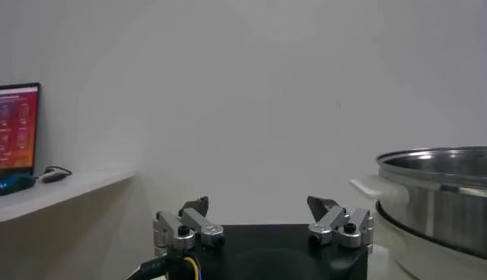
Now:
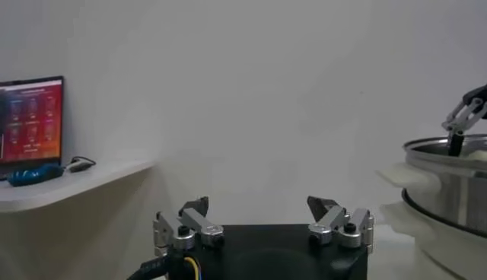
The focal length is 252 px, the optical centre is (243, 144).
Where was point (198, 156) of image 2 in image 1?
[180, 166]
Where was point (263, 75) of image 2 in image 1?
[245, 87]
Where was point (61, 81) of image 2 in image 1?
[37, 88]
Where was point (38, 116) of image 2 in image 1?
[10, 123]
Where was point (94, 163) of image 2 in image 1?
[70, 173]
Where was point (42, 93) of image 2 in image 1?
[17, 100]
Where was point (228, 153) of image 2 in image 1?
[210, 163]
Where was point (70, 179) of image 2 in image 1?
[43, 189]
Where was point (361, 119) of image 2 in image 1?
[340, 131]
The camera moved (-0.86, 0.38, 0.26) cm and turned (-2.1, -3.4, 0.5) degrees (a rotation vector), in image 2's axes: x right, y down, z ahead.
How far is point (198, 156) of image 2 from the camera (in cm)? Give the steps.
Match in image 1: (180, 166)
Lens distortion: small
Corrected for the turn = (180, 166) rotated by (2.1, 3.4, -0.5) degrees = (196, 157)
Parallax in x = 196 − 198 = -2 px, too small to triangulate
Depth ≈ 65.6 cm
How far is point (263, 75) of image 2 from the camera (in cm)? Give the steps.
Match in image 1: (245, 87)
Lens distortion: small
Corrected for the turn = (245, 87) rotated by (2.1, 3.4, -0.5) degrees = (260, 77)
Parallax in x = 260 − 263 = -3 px, too small to triangulate
Depth ≈ 61.6 cm
